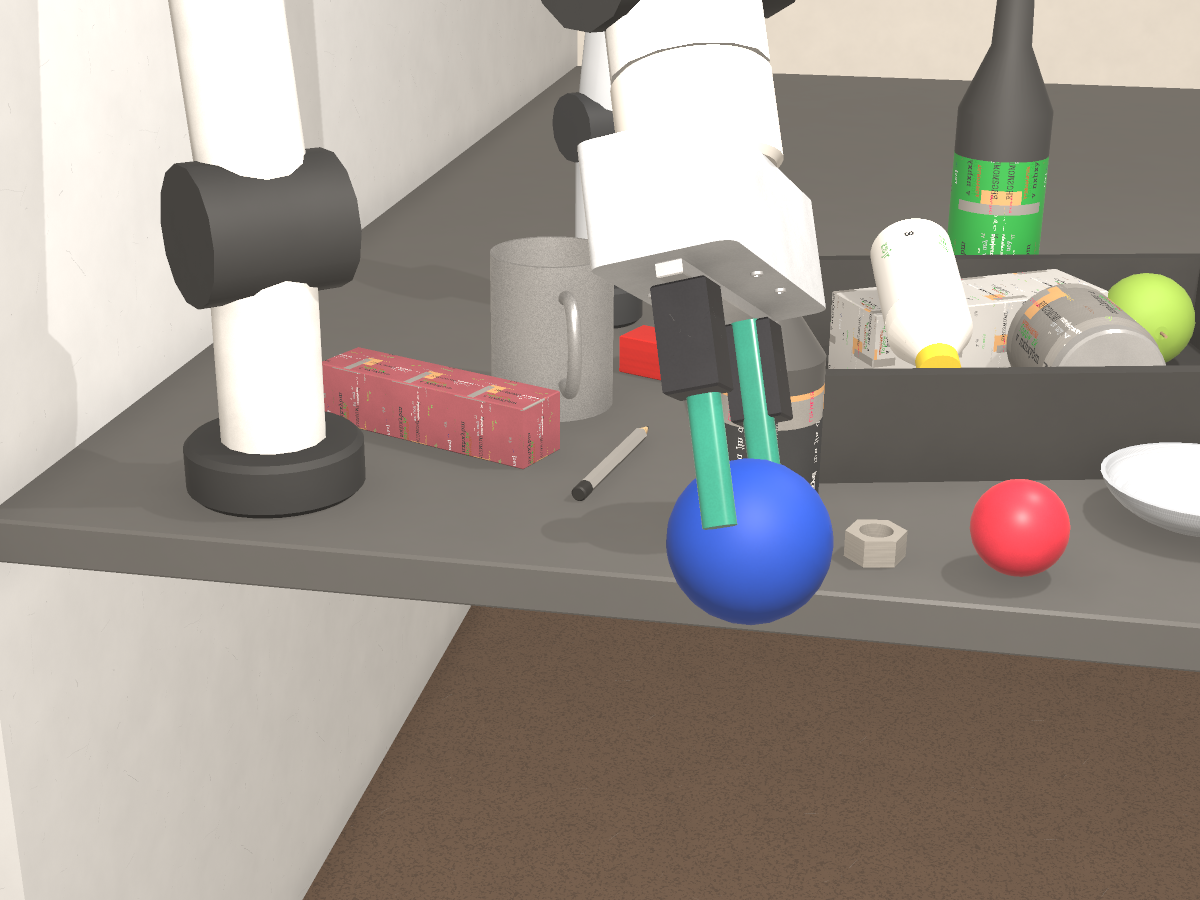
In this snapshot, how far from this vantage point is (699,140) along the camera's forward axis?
632 millimetres

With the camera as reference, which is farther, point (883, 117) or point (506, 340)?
point (883, 117)

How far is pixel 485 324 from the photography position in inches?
57.19

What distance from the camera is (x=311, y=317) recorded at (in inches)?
41.77

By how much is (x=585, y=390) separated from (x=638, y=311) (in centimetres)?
23.9

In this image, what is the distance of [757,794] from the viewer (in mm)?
1918

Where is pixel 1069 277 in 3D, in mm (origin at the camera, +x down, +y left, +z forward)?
(-136, -369, 1340)

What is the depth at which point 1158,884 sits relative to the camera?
1.766 meters

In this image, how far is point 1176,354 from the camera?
133.0 cm

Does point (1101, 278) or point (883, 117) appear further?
point (883, 117)

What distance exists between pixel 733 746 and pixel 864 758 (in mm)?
153

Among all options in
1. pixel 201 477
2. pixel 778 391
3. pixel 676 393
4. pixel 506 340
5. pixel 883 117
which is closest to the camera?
pixel 676 393

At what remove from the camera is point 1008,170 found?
1366 millimetres

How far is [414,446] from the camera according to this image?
1.184 metres

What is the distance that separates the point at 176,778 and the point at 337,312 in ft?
1.361

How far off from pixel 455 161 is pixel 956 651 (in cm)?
90.6

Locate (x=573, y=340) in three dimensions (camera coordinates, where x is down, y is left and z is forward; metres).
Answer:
(-0.075, 0.018, 1.173)
